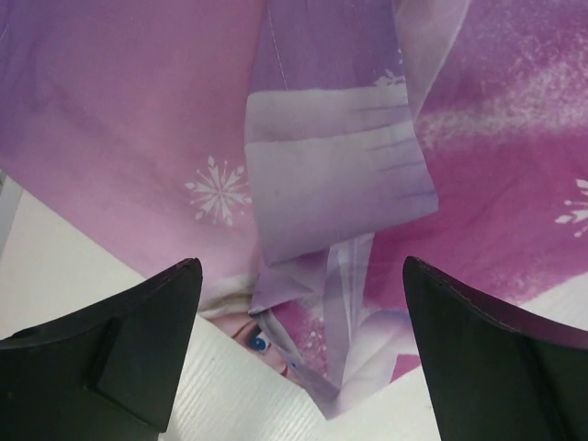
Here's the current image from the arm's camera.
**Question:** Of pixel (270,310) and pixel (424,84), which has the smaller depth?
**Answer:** pixel (424,84)

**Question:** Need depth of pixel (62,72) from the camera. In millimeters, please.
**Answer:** approx. 170 millimeters

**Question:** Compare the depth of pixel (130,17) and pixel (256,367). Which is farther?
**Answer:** pixel (256,367)

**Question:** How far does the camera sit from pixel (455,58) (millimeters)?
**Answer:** approx. 140 millimeters

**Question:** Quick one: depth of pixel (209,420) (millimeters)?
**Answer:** approx. 233 millimeters

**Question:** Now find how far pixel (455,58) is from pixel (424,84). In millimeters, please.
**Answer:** approx. 15 millimeters

